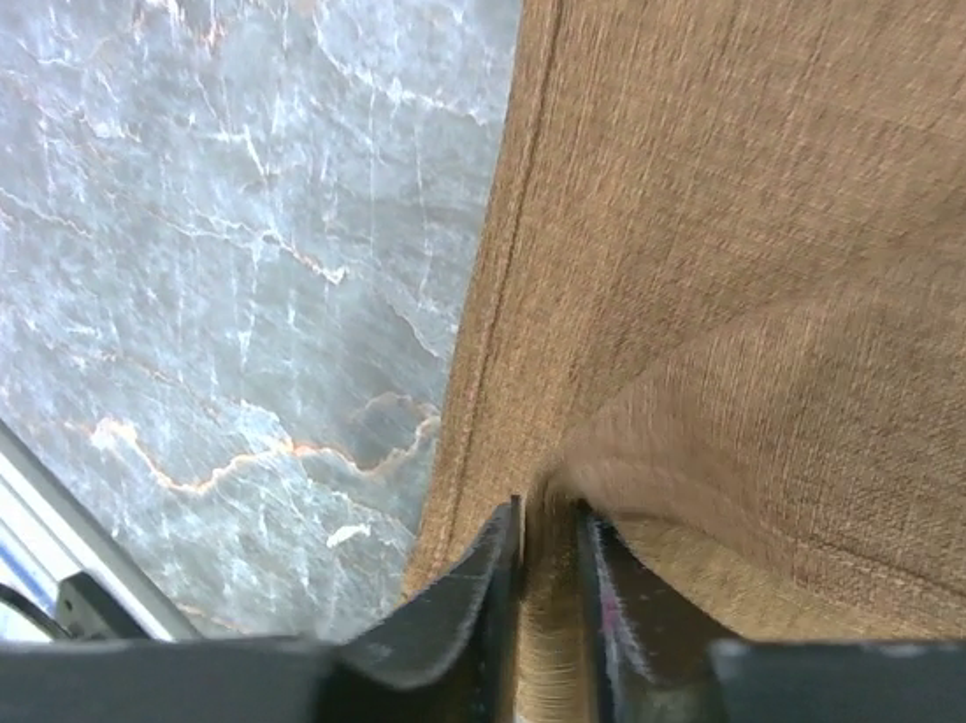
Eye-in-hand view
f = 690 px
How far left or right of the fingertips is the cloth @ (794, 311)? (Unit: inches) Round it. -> Around 2 inches right.
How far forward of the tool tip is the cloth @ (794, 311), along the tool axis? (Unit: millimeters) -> Roughly 20 millimeters ahead of the tips.
